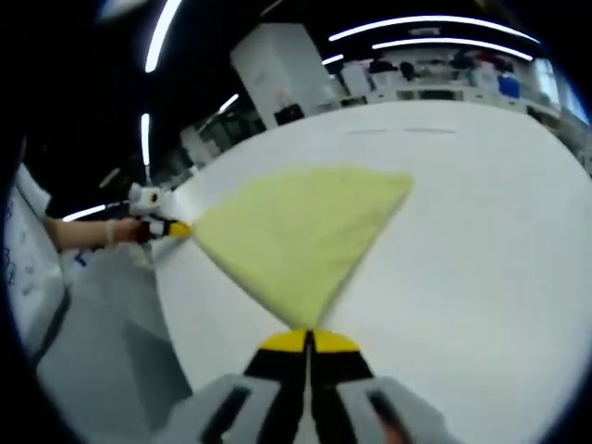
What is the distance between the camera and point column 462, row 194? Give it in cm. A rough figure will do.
Its depth is about 16 centimetres.

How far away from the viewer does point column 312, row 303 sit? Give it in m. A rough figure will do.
Somewhere near 0.15 metres.

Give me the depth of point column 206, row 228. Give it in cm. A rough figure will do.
Its depth is about 35 centimetres.

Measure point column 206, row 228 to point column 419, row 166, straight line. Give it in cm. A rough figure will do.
I'd say 39 centimetres.

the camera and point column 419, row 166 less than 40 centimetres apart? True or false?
True.

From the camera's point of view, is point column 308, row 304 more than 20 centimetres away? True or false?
False.

